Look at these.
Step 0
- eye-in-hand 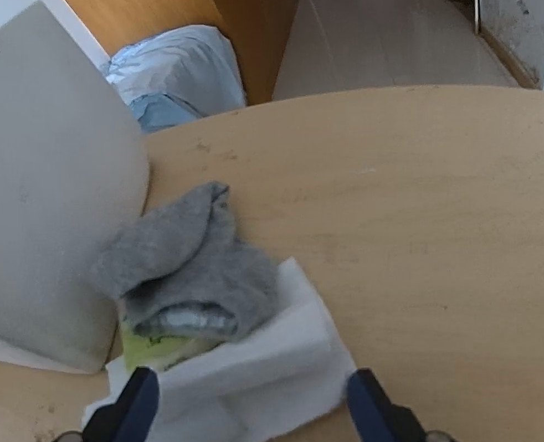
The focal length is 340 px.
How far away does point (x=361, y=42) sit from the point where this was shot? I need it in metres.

1.737 metres

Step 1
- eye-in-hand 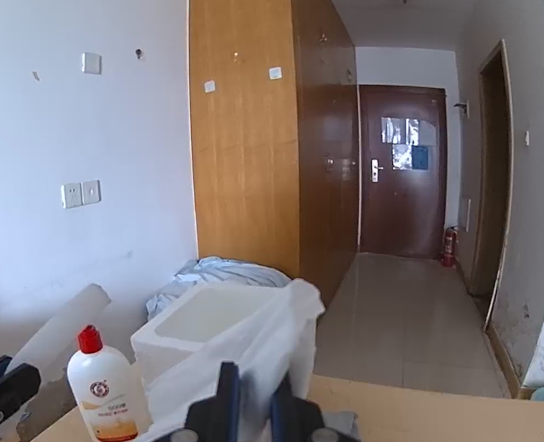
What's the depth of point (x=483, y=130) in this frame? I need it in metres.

2.343 metres

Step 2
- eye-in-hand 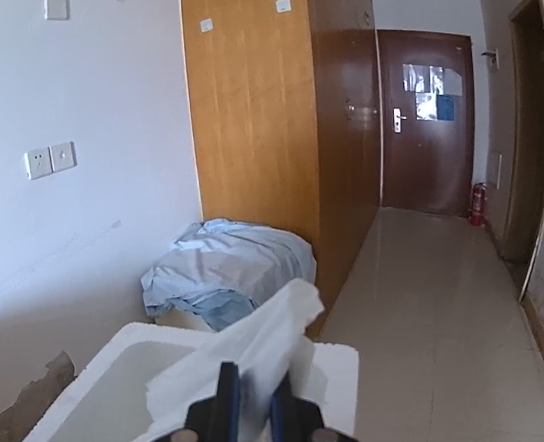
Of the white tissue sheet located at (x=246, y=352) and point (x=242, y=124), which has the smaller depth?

the white tissue sheet located at (x=246, y=352)

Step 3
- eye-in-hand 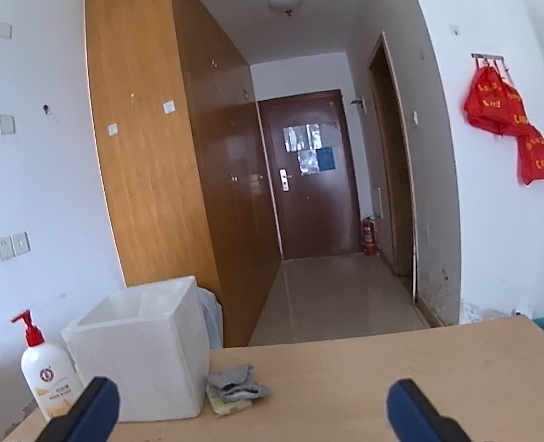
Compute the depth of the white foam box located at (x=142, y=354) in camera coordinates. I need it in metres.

0.382 metres

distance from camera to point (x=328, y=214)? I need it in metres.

4.067 metres

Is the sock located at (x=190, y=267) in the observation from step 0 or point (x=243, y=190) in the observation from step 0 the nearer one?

the sock located at (x=190, y=267) in the observation from step 0

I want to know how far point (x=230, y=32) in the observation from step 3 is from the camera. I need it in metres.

2.894 metres

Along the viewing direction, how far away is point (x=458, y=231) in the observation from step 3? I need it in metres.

1.478 metres

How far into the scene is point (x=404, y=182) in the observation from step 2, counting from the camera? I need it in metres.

3.490 metres

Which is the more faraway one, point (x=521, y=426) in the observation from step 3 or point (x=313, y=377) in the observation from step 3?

point (x=313, y=377) in the observation from step 3

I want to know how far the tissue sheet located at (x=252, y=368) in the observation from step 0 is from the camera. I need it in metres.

0.113 metres

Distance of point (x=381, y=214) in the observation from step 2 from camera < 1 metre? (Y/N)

N

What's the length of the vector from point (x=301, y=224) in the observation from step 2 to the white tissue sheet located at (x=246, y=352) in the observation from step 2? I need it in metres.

1.336 metres

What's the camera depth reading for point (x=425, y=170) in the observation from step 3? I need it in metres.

1.881 metres

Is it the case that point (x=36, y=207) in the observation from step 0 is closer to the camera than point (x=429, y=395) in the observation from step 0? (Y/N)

N

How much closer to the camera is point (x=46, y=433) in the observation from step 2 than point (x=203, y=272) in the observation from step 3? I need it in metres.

1.626 metres

